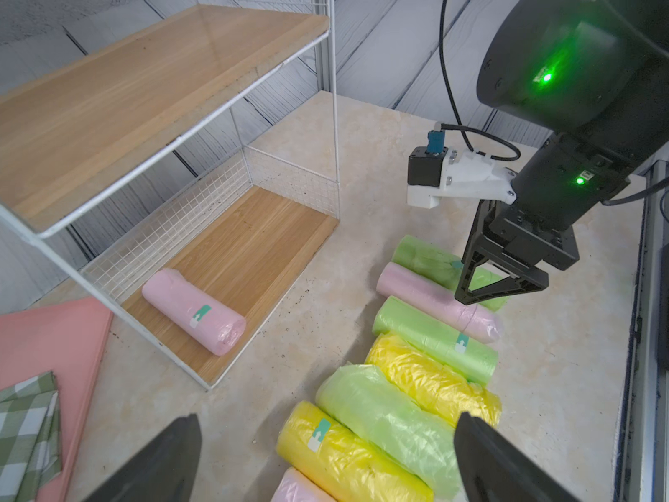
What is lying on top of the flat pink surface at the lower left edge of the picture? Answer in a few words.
A green and white checked cloth
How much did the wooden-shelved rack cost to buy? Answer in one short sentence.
The photo doesn't show what the rack cost, so I can't tell.
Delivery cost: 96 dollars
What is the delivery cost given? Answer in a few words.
96 dollars
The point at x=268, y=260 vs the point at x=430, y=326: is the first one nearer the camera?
No
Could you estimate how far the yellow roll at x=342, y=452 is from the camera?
237 mm
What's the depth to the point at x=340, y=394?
255 mm
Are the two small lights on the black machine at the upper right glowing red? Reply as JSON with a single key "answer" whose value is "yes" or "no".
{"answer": "no"}
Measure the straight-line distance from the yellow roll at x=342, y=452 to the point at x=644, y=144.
292 mm
